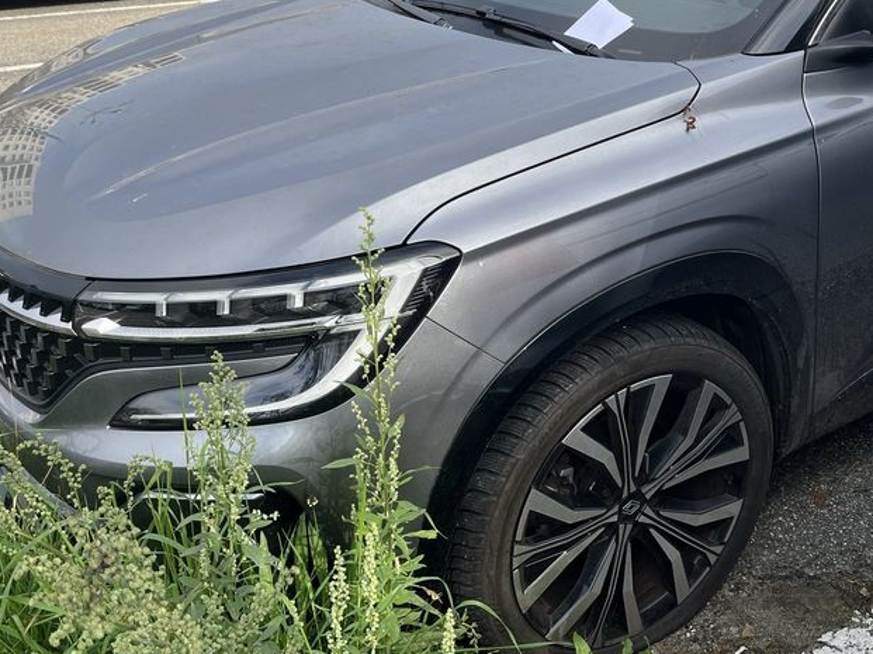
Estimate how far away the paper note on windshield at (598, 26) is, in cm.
273.0
